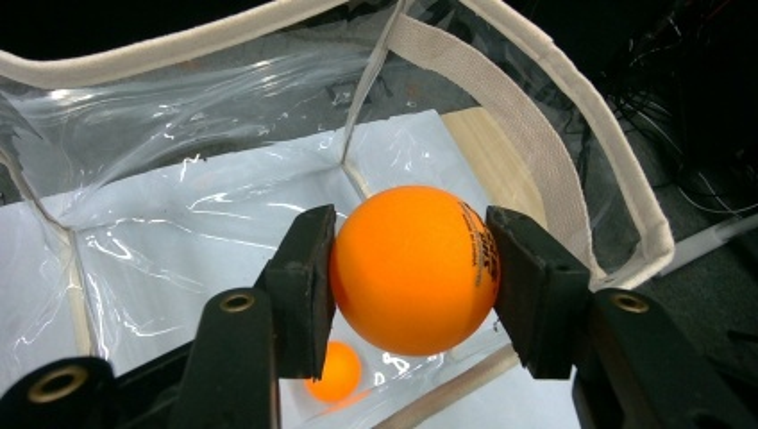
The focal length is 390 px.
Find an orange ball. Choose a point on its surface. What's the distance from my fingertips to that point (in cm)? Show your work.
Where the fingertips would meet: at (409, 236), depth: about 11.2 cm
Orange ball: at (329, 388), depth: about 25.6 cm
Ahead = object depth - fingertip depth = 25.6 - 11.2 = 14.4 cm
Right of the fingertips: about -4.1 cm
Down from the fingertips: about 10.9 cm
Straight-line distance = sqrt(ahead^2 + right^2 + down^2) = sqrt(14.4^2 + (-4.1)^2 + 10.9^2) = 18.5 cm
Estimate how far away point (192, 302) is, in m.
0.288
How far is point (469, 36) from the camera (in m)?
0.214
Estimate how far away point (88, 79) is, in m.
0.127
